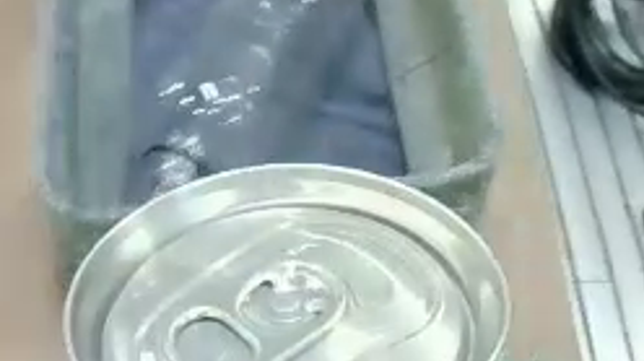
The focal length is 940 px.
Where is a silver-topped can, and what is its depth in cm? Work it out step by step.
Location: (289, 359)
Endpoints: (66, 349), (505, 349)
Apparent span = 505 - 66 = 439 px
Real span ≈ 5.3 cm
Depth = focal length · real span / apparent span = 940 · 5.3 / 439 = 11.3 cm
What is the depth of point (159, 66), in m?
0.574
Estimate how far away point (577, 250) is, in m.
0.671
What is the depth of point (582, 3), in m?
0.773
